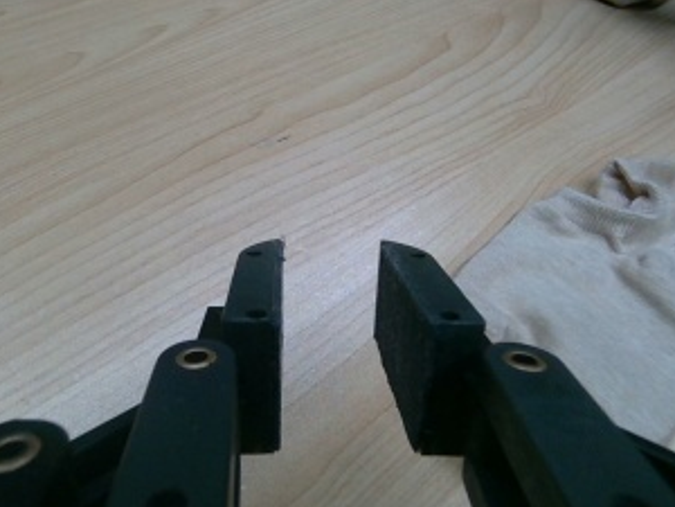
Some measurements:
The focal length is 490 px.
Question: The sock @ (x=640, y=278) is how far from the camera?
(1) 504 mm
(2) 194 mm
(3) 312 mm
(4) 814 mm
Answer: (2)

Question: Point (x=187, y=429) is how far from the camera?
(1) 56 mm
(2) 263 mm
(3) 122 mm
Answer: (1)

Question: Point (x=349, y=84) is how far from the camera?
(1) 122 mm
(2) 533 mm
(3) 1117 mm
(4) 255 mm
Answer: (4)

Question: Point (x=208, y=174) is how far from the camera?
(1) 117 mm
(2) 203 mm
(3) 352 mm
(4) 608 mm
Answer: (2)

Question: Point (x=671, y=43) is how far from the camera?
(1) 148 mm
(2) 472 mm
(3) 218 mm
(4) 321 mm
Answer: (4)

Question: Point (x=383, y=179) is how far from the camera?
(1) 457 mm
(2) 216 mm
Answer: (2)

